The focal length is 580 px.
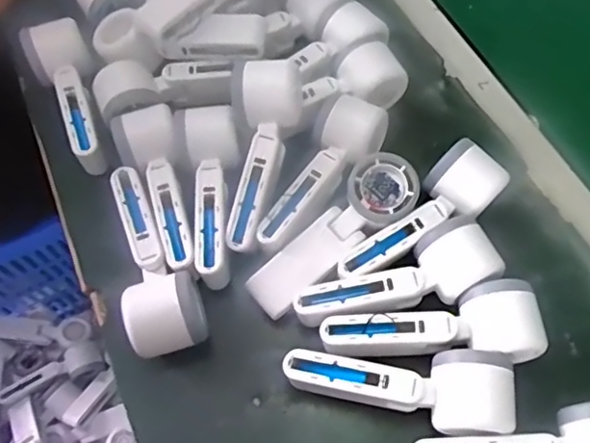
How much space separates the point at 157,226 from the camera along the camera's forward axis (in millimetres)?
483

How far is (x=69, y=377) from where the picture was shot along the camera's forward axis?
0.980 metres

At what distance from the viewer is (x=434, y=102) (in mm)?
579

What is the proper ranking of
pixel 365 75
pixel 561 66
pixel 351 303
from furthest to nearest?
pixel 561 66
pixel 365 75
pixel 351 303

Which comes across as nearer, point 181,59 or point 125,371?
point 125,371

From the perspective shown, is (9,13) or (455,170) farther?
(9,13)

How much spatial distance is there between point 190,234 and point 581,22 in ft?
3.858

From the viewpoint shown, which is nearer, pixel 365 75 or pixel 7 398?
pixel 365 75

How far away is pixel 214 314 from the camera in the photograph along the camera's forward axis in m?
0.495

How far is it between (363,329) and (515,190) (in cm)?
20.6

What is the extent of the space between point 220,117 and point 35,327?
665mm

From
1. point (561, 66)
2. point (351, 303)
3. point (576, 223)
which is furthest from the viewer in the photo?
point (561, 66)

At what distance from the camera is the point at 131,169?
0.518 meters

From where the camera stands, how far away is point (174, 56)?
563 mm

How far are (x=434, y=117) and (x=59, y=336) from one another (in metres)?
0.760

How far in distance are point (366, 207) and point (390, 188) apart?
1.07 inches

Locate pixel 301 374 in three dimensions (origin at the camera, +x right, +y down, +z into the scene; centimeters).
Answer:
(0.5, 11.3, 43.2)

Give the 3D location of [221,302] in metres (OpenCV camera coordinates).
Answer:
(-0.062, 0.070, 0.502)

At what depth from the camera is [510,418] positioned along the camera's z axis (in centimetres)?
40.3

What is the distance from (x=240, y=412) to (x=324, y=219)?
0.556ft

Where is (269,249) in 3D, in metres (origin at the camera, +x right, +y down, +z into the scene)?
(-0.022, 0.024, 0.489)

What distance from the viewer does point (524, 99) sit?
4.620ft

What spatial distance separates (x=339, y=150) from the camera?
0.520m
